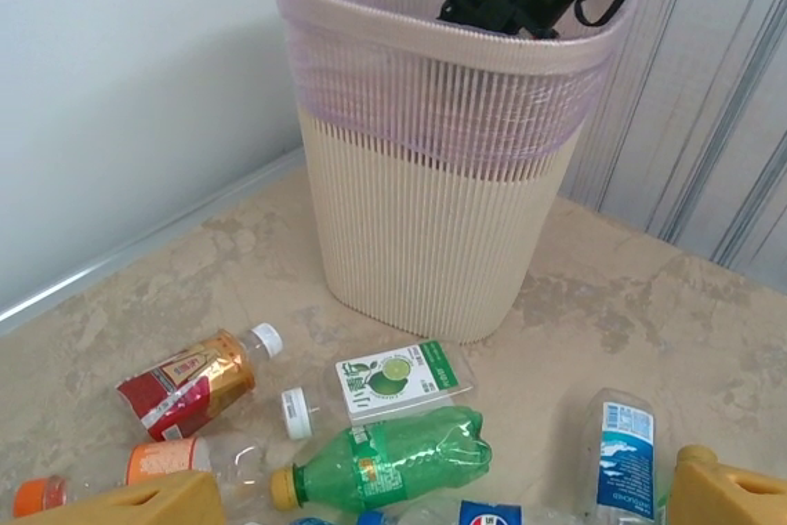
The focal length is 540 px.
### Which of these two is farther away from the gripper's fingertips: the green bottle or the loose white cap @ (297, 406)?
The loose white cap.

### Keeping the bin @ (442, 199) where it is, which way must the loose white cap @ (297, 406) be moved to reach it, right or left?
Right.

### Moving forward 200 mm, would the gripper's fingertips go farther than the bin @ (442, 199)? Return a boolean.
False

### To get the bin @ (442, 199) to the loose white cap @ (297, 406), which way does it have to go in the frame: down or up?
Down.

